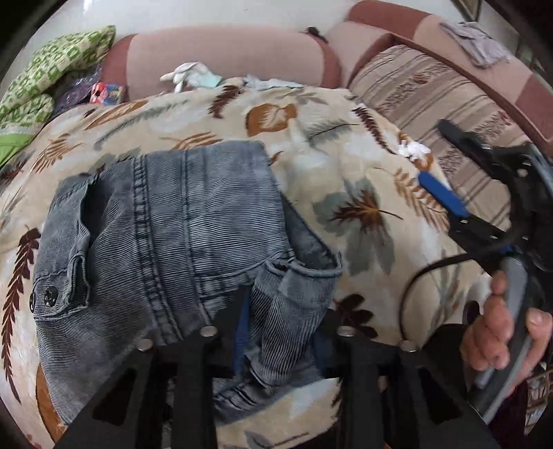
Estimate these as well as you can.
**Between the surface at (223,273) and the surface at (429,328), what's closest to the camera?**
surface at (223,273)

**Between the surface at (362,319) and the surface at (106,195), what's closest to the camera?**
surface at (106,195)

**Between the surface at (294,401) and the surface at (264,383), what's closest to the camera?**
surface at (264,383)

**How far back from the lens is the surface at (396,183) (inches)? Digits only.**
12

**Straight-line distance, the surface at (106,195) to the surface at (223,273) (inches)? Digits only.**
4

